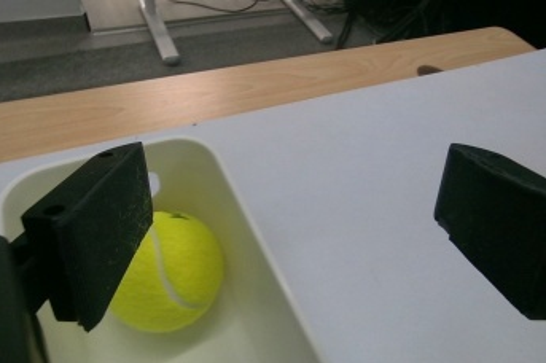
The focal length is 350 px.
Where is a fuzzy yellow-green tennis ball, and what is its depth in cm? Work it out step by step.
Location: (169, 269)
Edges: (149, 329), (201, 222)
Size in the image = √((201 - 149)² + (329 - 222)²) = 119 px
Actual size ≈ 6.0 cm
Depth = focal length × actual size / size in the image = 350 × 6.0 / 119 = 17.6 cm
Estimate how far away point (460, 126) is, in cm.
37.8
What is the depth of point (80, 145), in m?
0.306
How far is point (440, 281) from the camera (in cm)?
25.8
